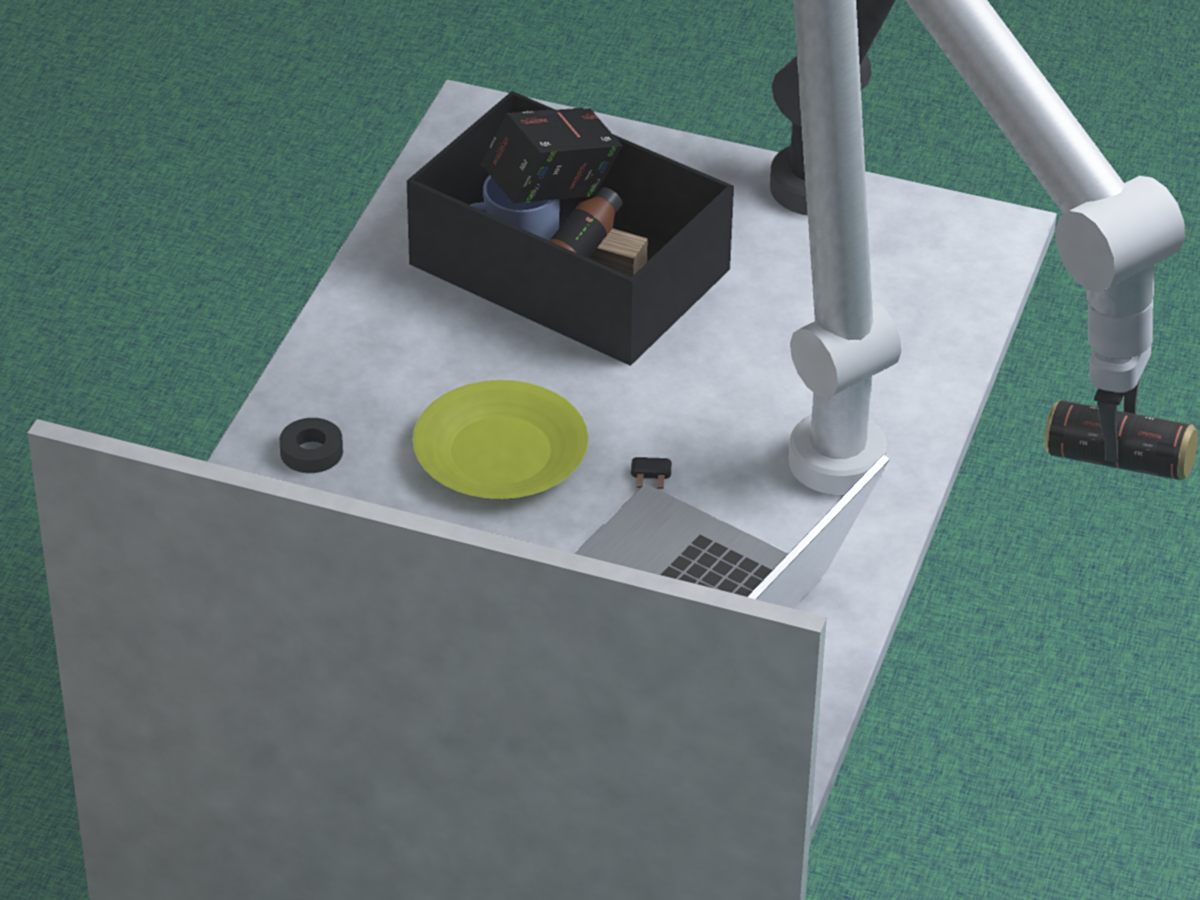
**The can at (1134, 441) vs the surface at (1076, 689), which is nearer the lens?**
can at (1134, 441)

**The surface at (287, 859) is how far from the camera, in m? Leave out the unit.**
3.62

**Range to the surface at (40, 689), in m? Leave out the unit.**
4.75

